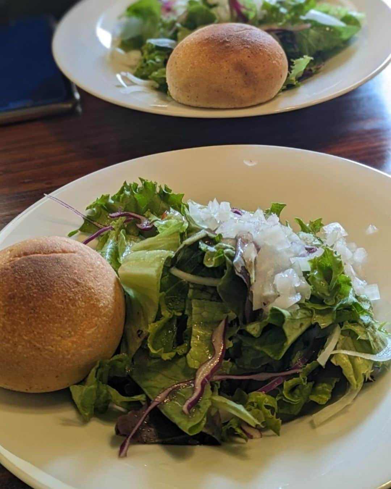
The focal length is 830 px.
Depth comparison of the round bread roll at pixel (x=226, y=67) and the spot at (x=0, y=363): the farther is the round bread roll at pixel (x=226, y=67).
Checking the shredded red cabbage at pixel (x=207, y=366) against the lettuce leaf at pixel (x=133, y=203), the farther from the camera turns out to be the lettuce leaf.
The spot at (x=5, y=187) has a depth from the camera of 518 millimeters.
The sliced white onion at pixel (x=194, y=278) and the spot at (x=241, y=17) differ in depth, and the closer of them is the sliced white onion at pixel (x=194, y=278).
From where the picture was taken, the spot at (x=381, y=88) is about 601 millimeters away.
